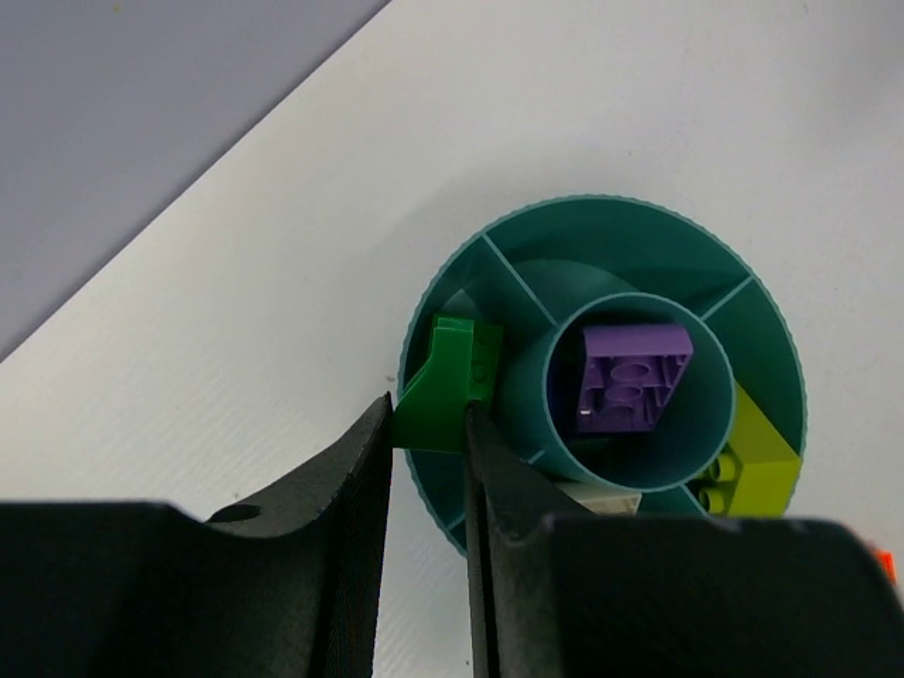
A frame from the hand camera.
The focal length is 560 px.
Input: Which sits closer to the frame's left border: the dark green lego located at (449,379) or the purple lego located at (633,376)?
A. the purple lego
B. the dark green lego
Output: B.
Input: Someone told to hand over the left one of the lime lego located at (752,459) and the dark green lego located at (449,379), as seen in this photo, gives the lime lego located at (752,459). Was that wrong?
A. yes
B. no
Output: A.
Input: Moving the lime lego located at (752,459) away from the photo's centre by pulling: which side is the puller on, left or right?
A. right
B. left
Output: A.
